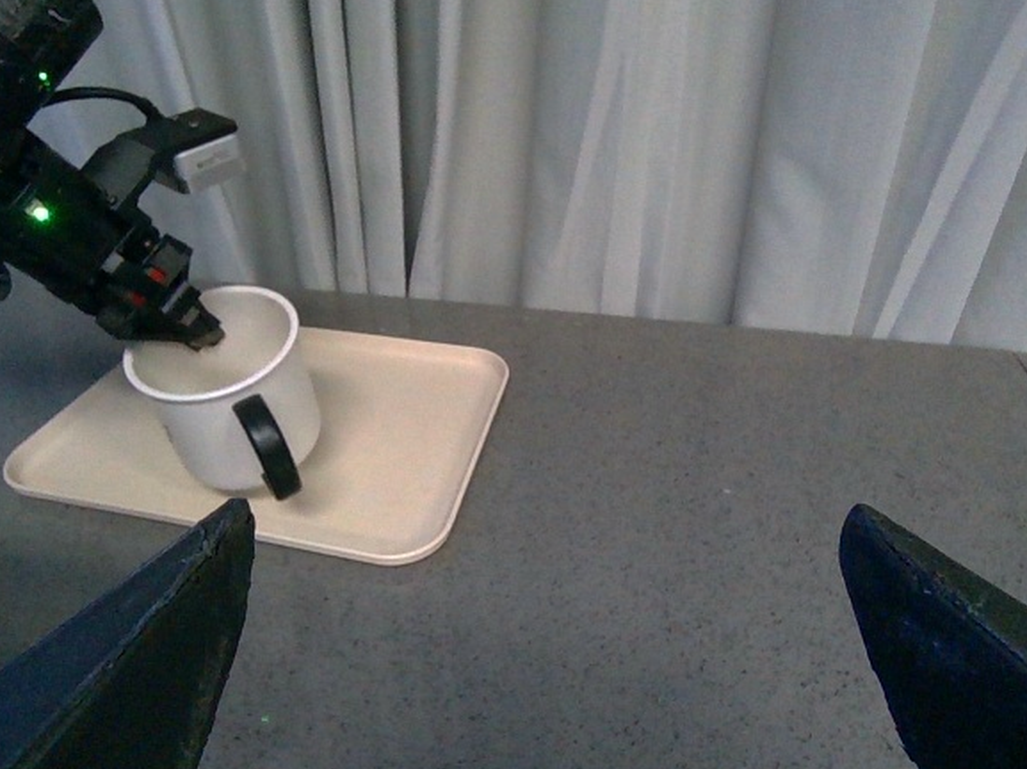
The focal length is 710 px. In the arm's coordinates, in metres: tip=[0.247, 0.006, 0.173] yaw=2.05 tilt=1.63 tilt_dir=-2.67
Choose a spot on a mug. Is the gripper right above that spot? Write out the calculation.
Mug: at (237, 408)
Spot straight below the gripper: below the picture
Offset right in the picture ~ -0.148 m
Offset up in the picture ~ 0.253 m
Picture right, in the arm's axes = (cos(yaw), sin(yaw)) = (cos(2.05), sin(2.05)) = (-0.461, 0.887)
Picture up, in the arm's axes = (-sin(yaw), cos(yaw)) = (-0.887, -0.461)
Move = offset right * picture right + offset up * picture up = -0.148 * (-0.461, 0.887) + 0.253 * (-0.887, -0.461) = (-0.156, -0.248) m
Goal = tip + move = (0.247, 0.006) + (-0.156, -0.248) = (0.091, -0.242) m
Length of the move = sqrt((-0.156)**2 + (-0.248)**2) = 0.293 m
Lined up (within 0.02 m)? 0.293 >= 0.02, so no
